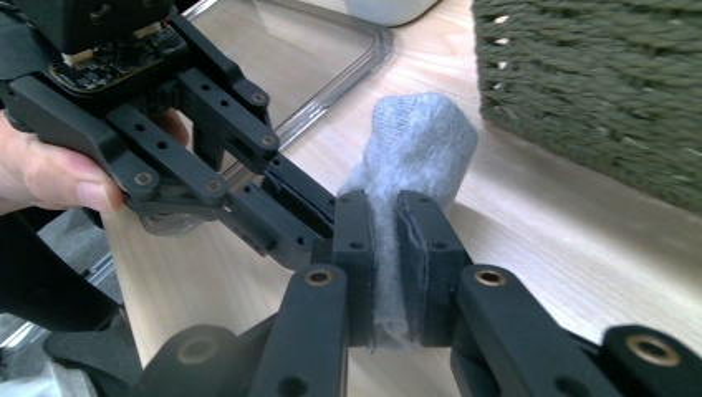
**Question:** How far into the scene is the sock located at column 423, row 141, counting from the camera?
**Answer:** roughly 98 millimeters

**Question:** At what distance from the camera does pixel column 679, row 334 appear?
**Answer:** roughly 107 millimeters

**Question:** Pixel column 593, row 381 is how far from the sock located at column 423, row 141?
**Answer:** roughly 66 millimeters

**Question:** Compute the depth of pixel column 399, row 121 in camera coordinates.
**Answer:** roughly 100 millimeters

**Question:** How far is pixel column 302, row 98 from pixel column 399, row 121?
**Answer:** roughly 158 millimeters

